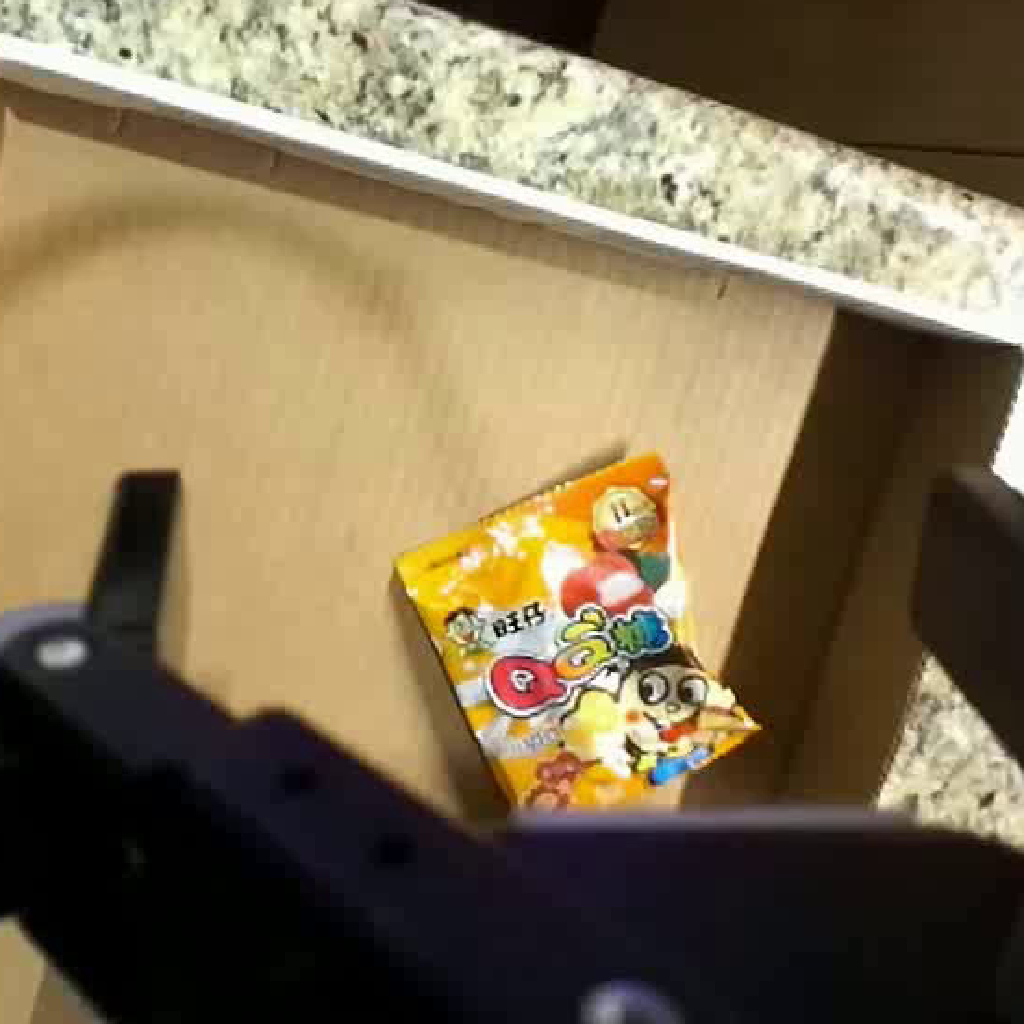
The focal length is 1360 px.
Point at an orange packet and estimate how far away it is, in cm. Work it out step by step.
Location: (569, 630)
Edge pixels: (462, 711), (688, 610)
Span in pixels = sqrt((688 - 462)^2 + (711 - 610)^2) = 248 px
True span: about 8.0 cm
Distance = focal length * true span / span in pixels = 1360 * 8.0 / 248 = 43.9 cm
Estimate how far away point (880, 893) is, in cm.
9.1
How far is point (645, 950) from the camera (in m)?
0.075
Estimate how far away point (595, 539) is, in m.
0.430
